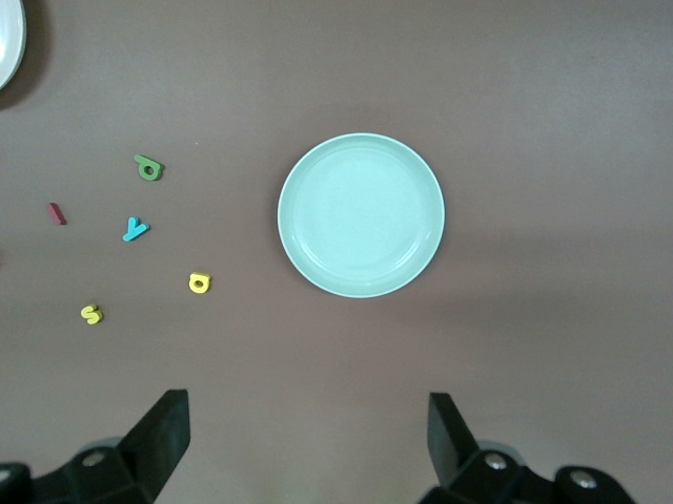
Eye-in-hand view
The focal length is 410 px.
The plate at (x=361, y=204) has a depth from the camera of 50 cm.
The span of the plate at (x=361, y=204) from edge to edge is 20 cm.
